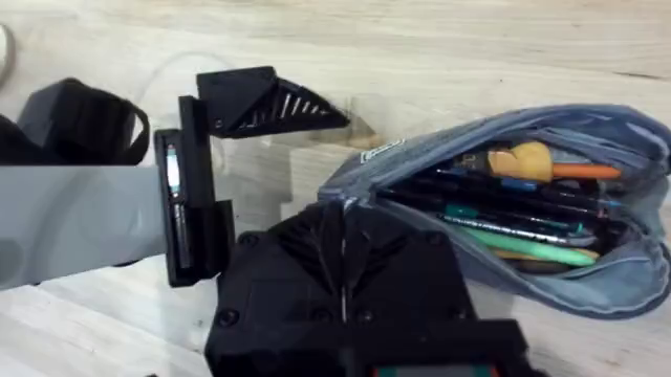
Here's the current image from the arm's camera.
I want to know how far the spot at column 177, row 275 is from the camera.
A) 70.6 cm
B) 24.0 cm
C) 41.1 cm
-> B
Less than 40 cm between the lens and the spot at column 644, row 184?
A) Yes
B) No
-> A
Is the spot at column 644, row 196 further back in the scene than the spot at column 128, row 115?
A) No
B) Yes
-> A
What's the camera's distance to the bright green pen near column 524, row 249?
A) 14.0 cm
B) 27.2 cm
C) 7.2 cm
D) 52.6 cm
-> B
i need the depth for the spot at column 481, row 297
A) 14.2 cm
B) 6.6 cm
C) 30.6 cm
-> C
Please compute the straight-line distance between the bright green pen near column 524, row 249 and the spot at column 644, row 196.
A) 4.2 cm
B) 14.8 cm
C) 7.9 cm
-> C
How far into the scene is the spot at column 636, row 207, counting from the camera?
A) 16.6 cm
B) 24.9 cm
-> B
